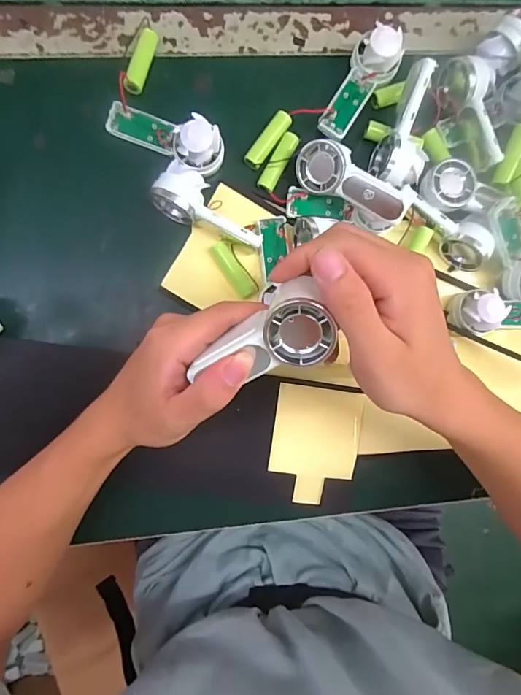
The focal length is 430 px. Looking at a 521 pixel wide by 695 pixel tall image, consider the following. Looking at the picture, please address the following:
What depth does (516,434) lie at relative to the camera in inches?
10.73

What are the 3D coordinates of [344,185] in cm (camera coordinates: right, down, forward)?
(6.5, -12.7, 33.3)

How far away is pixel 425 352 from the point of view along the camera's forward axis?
0.229 metres

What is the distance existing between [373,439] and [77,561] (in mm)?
556

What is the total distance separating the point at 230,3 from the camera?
367 mm

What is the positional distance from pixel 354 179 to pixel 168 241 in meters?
0.157

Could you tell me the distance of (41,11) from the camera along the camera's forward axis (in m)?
0.347

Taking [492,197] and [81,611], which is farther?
[81,611]

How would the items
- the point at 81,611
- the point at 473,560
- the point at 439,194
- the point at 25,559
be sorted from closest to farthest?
the point at 25,559 → the point at 439,194 → the point at 81,611 → the point at 473,560

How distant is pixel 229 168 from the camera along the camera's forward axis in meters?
0.357

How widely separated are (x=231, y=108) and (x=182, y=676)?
0.445m

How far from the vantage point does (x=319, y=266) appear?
21.7 cm

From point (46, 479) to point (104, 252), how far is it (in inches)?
7.13

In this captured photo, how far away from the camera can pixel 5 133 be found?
13.48 inches

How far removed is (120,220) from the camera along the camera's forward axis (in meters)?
0.354

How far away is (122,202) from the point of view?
35.3cm

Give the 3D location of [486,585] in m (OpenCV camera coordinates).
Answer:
(0.616, 0.648, 1.165)

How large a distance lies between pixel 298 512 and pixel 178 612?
17.3 cm

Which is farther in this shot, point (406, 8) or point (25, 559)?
point (406, 8)

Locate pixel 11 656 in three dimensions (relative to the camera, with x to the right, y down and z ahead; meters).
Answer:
(-0.536, 0.665, 0.919)

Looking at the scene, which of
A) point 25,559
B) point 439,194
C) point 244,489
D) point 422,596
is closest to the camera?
point 25,559

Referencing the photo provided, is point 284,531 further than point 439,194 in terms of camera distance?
Yes

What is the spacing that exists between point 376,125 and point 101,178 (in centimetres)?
23.4
